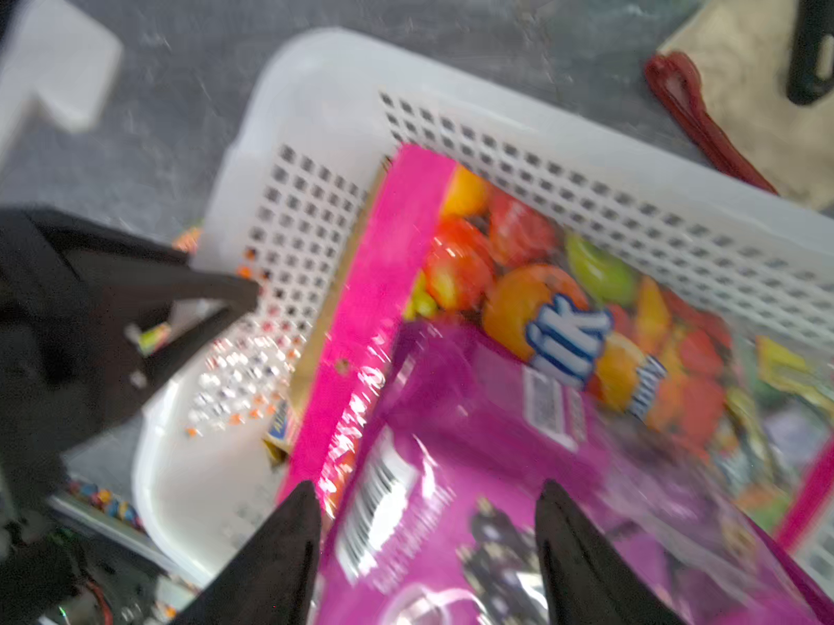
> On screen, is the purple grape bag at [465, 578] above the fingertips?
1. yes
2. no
2
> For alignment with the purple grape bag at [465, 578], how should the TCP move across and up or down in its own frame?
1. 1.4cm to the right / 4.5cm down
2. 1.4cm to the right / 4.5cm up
1
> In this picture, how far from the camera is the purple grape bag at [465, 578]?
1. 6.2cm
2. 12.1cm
2
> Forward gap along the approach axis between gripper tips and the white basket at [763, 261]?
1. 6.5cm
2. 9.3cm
1
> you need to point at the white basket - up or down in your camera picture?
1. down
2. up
2
